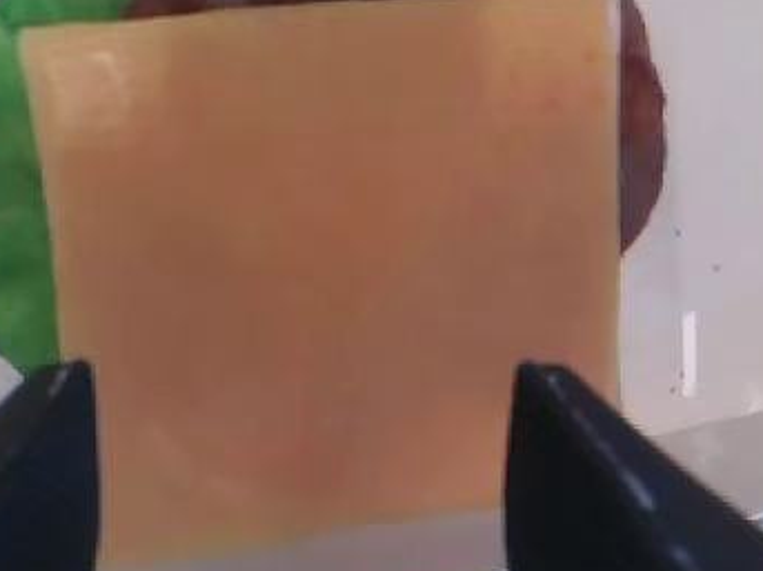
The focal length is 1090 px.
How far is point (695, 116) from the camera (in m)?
0.225
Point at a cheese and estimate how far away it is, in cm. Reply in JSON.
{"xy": [328, 214], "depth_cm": 16.0}
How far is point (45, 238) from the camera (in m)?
0.185
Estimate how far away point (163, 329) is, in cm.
16.1
